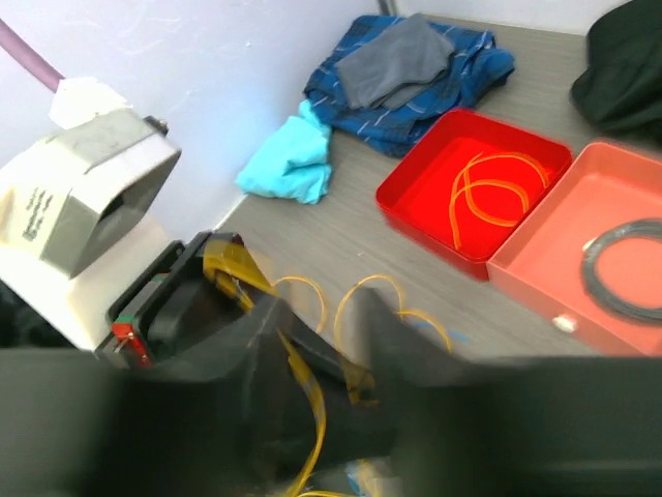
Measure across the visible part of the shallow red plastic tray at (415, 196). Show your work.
True size ≈ 19.4 cm
Edge pixels: (423, 245), (510, 126)
Size in pixels = √((510 - 423)² + (245 - 126)²) = 147 px
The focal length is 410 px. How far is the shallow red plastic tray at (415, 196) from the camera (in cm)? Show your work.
Distance from the camera = focal length · true size / size in pixels = 410 · 19.4 / 147 = 54.1 cm
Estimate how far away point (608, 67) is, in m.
0.485
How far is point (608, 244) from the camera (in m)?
0.450
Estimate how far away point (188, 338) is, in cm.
13.9
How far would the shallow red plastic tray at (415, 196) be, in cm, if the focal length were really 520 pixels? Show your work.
Distance from the camera = focal length · true size / size in pixels = 520 · 19.4 / 147 = 68.6 cm
